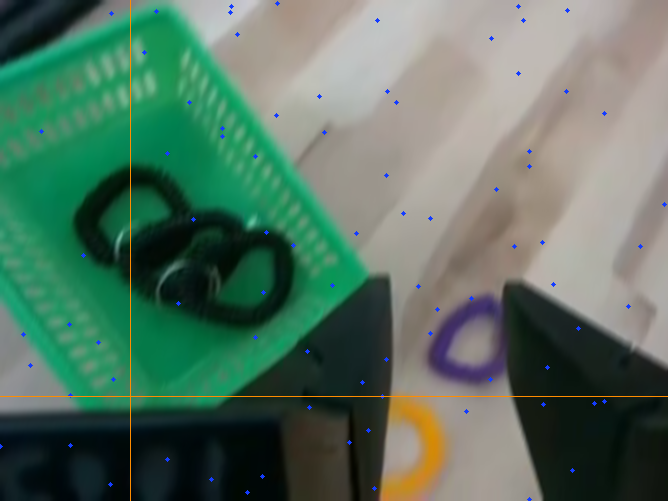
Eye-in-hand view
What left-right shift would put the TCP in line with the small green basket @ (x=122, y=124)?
left 0.151 m
